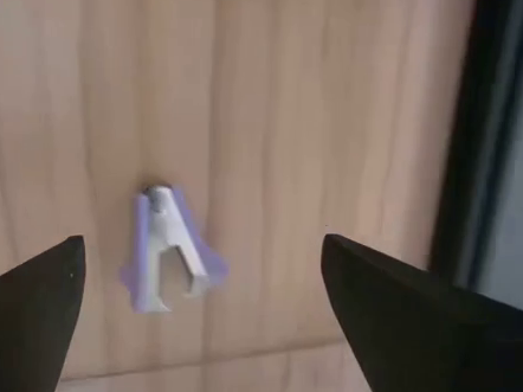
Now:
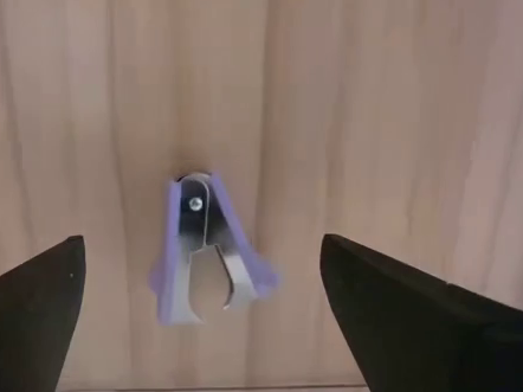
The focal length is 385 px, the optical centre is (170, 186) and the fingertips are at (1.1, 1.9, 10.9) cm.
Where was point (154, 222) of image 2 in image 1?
[123, 226]
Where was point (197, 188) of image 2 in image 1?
[161, 196]
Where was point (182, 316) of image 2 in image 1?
[153, 305]
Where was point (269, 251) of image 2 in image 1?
[219, 247]
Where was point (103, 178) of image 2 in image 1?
[78, 188]
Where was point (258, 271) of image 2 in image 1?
[211, 264]
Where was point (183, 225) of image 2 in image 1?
[151, 227]
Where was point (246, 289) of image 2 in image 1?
[203, 279]
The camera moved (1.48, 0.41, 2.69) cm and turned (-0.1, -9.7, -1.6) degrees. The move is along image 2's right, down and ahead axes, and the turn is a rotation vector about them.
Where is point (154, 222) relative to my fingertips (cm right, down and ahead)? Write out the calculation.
Match in image 1: (123, 226)
Lens distortion: small
With the camera's turn undone = (123, 226) rotated by (0.1, 9.7, 1.6) degrees = (187, 225)
Parallax in x = 187 - 154 = 33 px
Pixels from centre = 187 - 170 = 17 px
Depth = (focal length * move right - pixels from centre * move ahead) / parallax = (385 * 1.48 - 17 * 2.69) / 33 = (569.8 - 45.73) / 33 = 524.07 / 33 = 15.9 cm
Right of the camera = (x - centre x) * depth / focal length = (154 - 170) * 15.9 / 385 = -0.7 cm
Down from the camera = (y - centre y) * depth / focal length = (222 - 186) * 15.9 / 385 = 1.5 cm
Offset = (right, down, depth) - fingertips = (-0.7, 1.5, 15.9) - (1.1, 1.9, 10.9) = (-1.8, -0.4, 5.0) cm
Between the fingers? no
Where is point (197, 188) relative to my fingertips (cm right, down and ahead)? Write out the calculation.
Match in image 1: (161, 196)
Lens distortion: small
With the camera's turn undone = (161, 196) rotated by (0.1, 9.7, 1.6) degrees = (226, 196)
Parallax in x = 226 - 197 = 29 px
Pixels from centre = 226 - 170 = 56 px
Depth = (focal length * move right - pixels from centre * move ahead) / parallax = (385 * 1.48 - 56 * 2.69) / 29 = (569.8 - 150.64) / 29 = 419.16 / 29 = 14.5 cm
Right of the camera = (x - centre x) * depth / focal length = (197 - 170) * 14.5 / 385 = 1.0 cm
Down from the camera = (y - centre y) * depth / focal length = (188 - 186) * 14.5 / 385 = 0.1 cm
Offset = (right, down, depth) - fingertips = (1.0, 0.1, 14.5) - (1.1, 1.9, 10.9) = (-0.1, -1.8, 3.6) cm
Between the fingers? no
